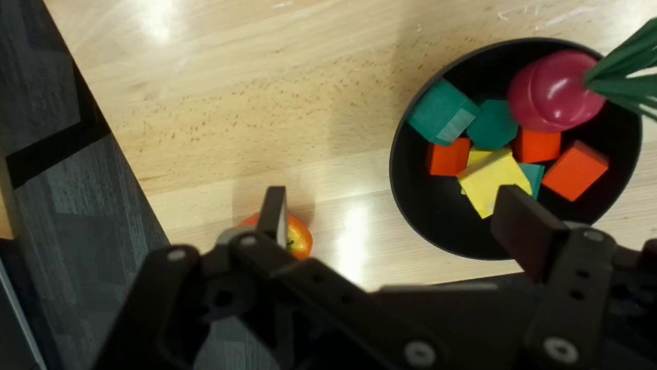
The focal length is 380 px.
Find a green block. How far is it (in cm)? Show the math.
Pixel: (443, 113)
Opposite edges: (422, 136), (461, 92)
Size in the image = sqrt((461 - 422)**2 + (136 - 92)**2) = 59 px
Actual size ~ 3.7 cm
Distance from the camera = focal length * actual size / size in the image = 380 * 3.7 / 59 = 23.8 cm
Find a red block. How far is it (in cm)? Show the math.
Pixel: (448, 157)
Opposite edges: (428, 156), (467, 156)
Size in the image = 467 - 428 = 39 px
Actual size ~ 3.1 cm
Distance from the camera = focal length * actual size / size in the image = 380 * 3.1 / 39 = 30.2 cm
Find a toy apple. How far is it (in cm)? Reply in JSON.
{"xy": [300, 238], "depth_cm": 34.6}
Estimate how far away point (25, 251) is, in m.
1.618
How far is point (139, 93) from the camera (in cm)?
33.7
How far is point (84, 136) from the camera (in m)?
0.826
